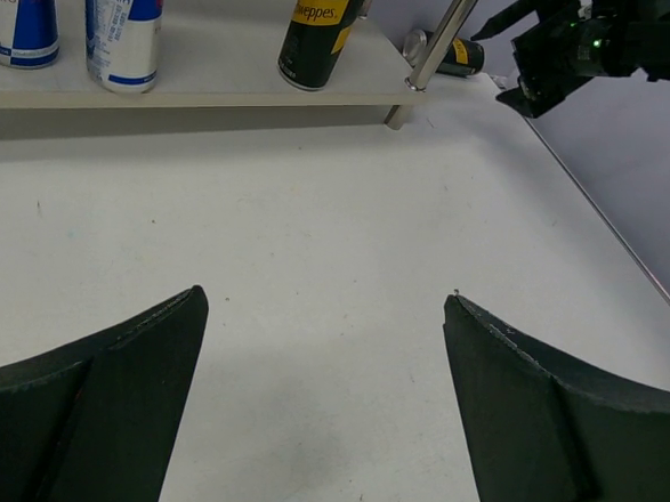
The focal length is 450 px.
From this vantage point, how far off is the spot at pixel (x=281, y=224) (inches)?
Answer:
about 17.1 in
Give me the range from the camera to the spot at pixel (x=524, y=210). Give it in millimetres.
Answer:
about 614 mm
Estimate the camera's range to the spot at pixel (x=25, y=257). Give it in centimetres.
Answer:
about 32.6 cm
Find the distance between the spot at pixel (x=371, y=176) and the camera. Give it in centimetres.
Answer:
about 53.0 cm
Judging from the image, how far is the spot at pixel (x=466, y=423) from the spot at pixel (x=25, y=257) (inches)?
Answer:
about 13.2 in
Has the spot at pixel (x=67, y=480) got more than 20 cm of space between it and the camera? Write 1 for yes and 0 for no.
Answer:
0
